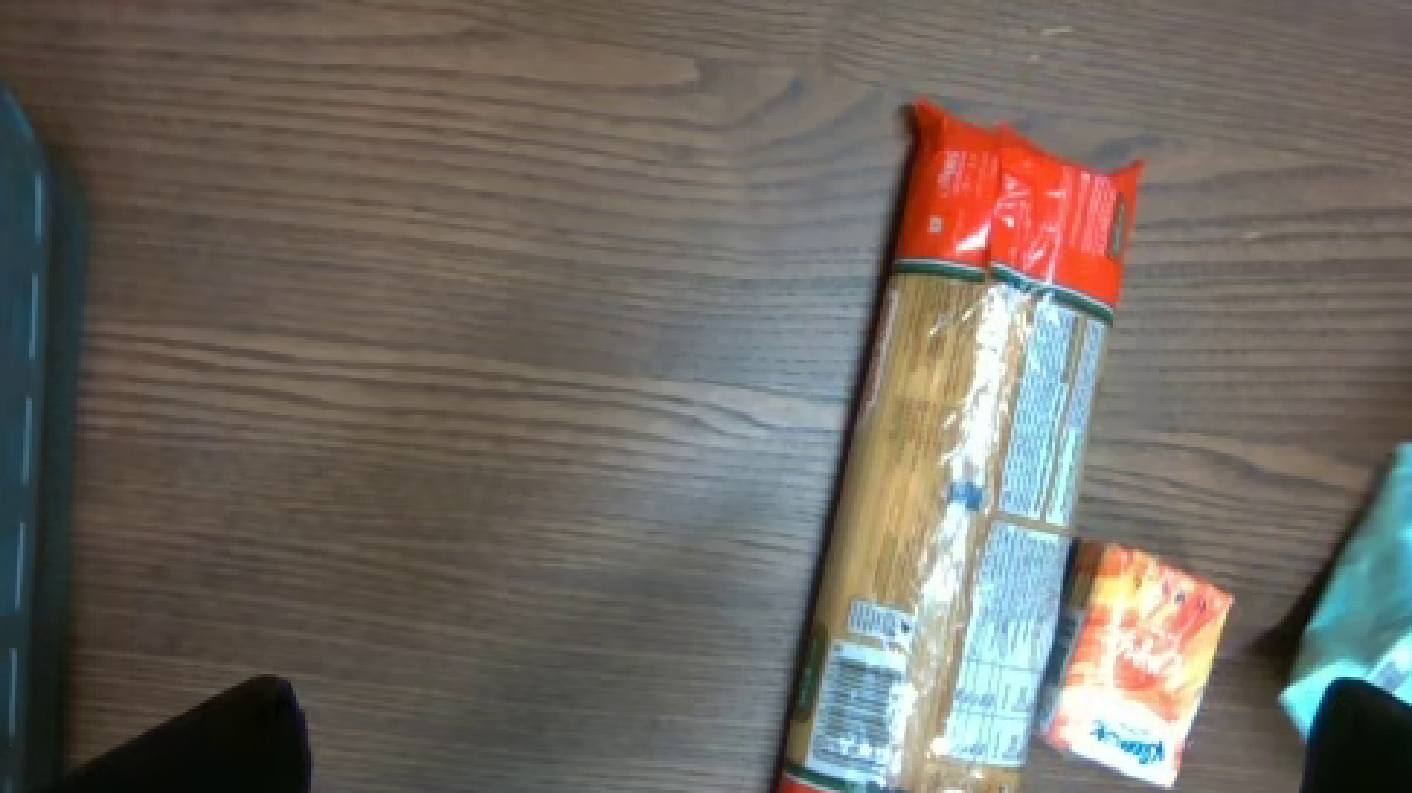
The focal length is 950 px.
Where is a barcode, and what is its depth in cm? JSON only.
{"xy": [855, 718], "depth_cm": 31.6}
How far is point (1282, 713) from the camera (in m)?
0.37
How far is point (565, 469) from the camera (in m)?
0.34
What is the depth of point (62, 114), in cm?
32.9
